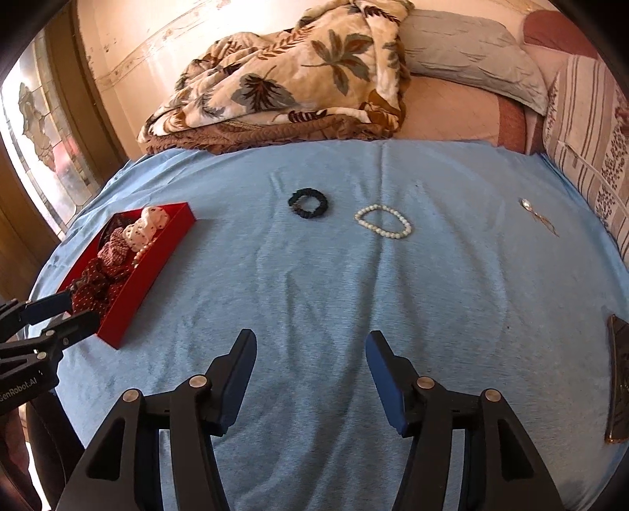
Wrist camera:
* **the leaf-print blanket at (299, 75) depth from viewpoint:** 14.5 inches.
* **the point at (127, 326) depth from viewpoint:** 9.0 inches.
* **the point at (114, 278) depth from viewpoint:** 9.3 inches.
